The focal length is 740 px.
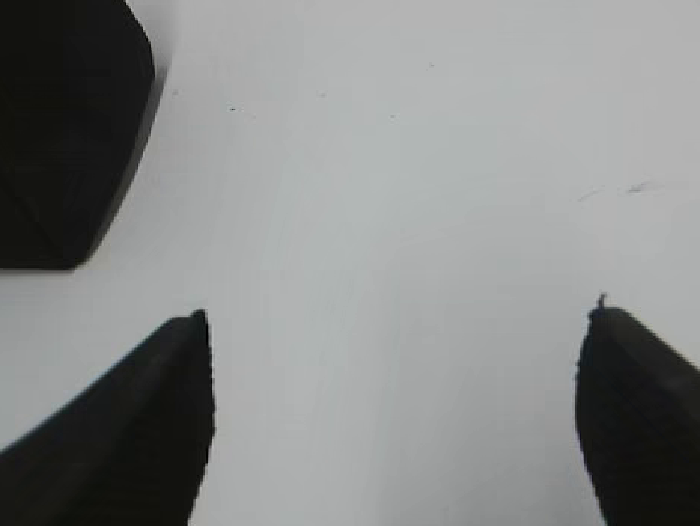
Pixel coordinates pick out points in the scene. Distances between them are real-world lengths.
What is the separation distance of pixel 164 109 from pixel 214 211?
8.9cm

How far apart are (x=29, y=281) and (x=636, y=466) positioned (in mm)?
366

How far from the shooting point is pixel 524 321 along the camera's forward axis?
0.349 m

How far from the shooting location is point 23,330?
38.5 cm

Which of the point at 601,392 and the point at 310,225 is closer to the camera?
the point at 601,392

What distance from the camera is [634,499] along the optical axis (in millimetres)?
99

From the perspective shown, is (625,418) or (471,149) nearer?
(625,418)

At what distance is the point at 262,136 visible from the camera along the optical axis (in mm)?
433

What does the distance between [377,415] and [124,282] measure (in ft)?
0.497

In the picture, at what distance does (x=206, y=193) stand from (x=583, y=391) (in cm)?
32.7

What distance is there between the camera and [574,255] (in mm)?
364

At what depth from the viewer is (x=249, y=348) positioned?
0.363 metres

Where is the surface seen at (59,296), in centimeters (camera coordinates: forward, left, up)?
(39.3, 14.8, -1.6)

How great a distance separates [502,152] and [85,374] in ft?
0.792

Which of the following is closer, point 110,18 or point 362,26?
point 110,18

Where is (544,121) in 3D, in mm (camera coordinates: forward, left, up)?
(412, -111, 81)

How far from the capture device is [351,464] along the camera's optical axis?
0.327m

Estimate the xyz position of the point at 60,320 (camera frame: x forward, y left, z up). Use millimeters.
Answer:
(386, 144, -28)

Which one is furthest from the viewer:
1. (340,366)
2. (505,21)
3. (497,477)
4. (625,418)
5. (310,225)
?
(505,21)

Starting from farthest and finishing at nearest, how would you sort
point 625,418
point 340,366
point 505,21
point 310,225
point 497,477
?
point 505,21
point 310,225
point 340,366
point 497,477
point 625,418

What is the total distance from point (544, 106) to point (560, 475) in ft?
0.689

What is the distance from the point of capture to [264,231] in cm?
39.7

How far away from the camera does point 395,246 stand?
0.381 m
